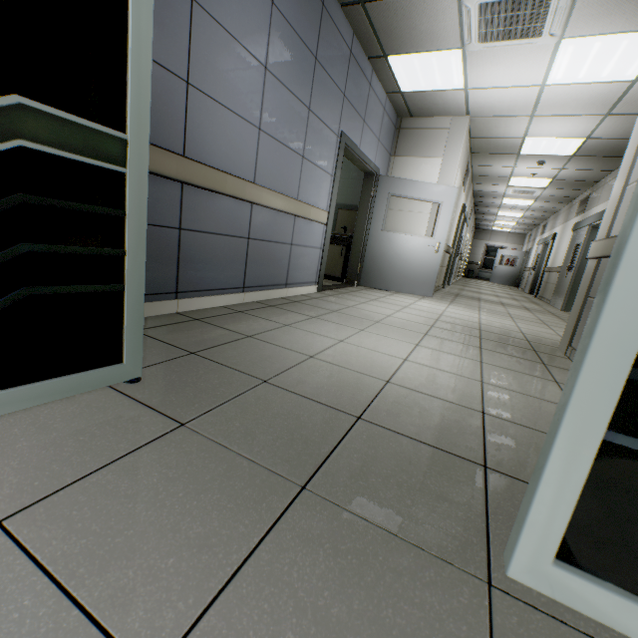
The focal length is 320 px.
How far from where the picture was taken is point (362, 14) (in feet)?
11.9

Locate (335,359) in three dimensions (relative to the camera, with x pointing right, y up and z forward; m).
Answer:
(0.11, -0.26, 2.05)

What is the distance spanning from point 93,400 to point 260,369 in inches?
29.4

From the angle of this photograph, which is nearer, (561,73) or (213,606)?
(213,606)

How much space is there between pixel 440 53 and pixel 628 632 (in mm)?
5398

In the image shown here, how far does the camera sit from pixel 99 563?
0.65 metres

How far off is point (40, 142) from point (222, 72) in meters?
1.99

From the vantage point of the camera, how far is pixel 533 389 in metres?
2.09

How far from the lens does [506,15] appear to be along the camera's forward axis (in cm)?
325

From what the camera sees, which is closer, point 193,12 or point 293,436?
point 293,436

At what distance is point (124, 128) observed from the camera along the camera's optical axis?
3.72 ft

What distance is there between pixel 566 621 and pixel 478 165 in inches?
380

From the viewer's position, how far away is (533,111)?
5.18 meters

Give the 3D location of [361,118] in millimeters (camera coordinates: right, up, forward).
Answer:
(629, 2984, 4738)

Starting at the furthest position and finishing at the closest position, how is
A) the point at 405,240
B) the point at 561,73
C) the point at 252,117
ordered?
the point at 405,240
the point at 561,73
the point at 252,117

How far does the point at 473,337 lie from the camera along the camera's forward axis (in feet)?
11.0

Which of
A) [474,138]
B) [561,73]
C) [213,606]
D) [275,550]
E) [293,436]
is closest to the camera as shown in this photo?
[213,606]

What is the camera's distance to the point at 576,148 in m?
6.28

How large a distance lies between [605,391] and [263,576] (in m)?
0.80

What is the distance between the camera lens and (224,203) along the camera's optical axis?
2746 mm

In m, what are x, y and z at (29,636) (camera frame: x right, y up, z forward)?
(-0.48, -0.53, 0.53)

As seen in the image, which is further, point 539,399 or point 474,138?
point 474,138

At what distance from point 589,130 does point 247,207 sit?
6.26 m
